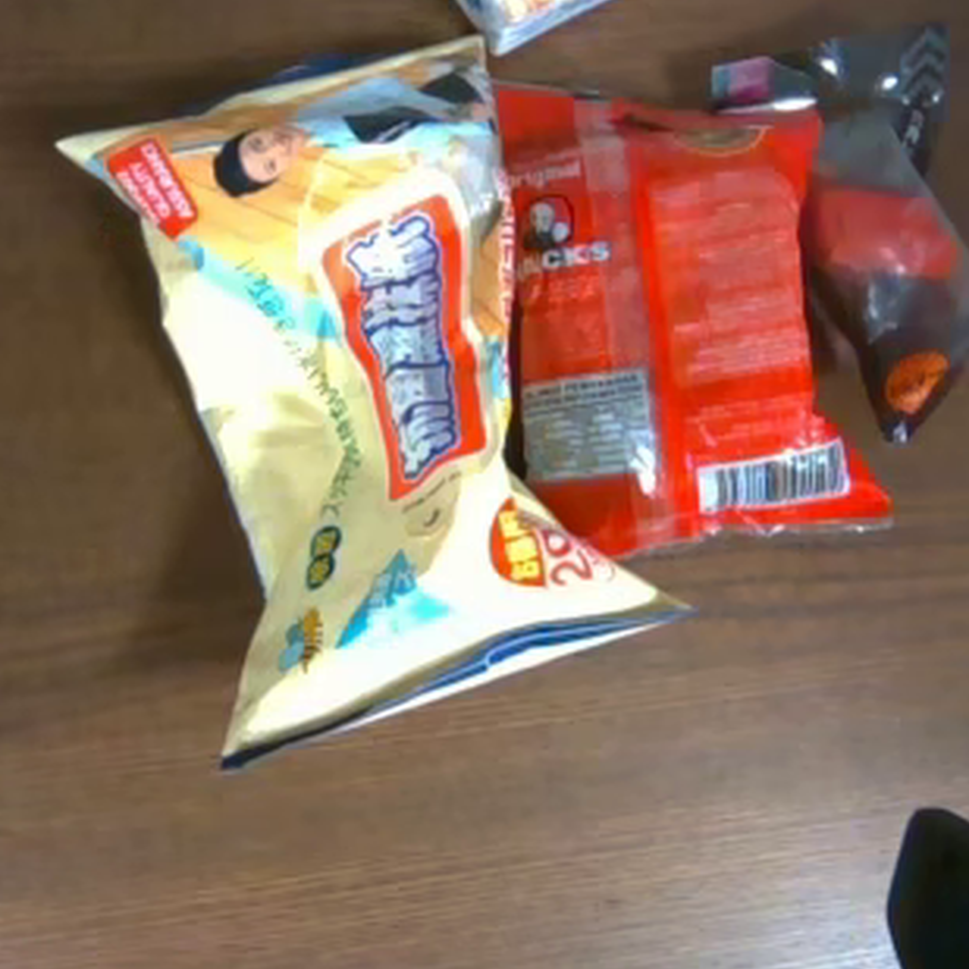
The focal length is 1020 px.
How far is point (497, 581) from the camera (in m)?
0.262
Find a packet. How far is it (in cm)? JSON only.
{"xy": [904, 290], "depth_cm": 32.8}
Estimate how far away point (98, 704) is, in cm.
31.7
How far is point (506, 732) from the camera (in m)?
0.330
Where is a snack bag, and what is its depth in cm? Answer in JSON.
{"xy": [318, 202], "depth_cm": 28.5}
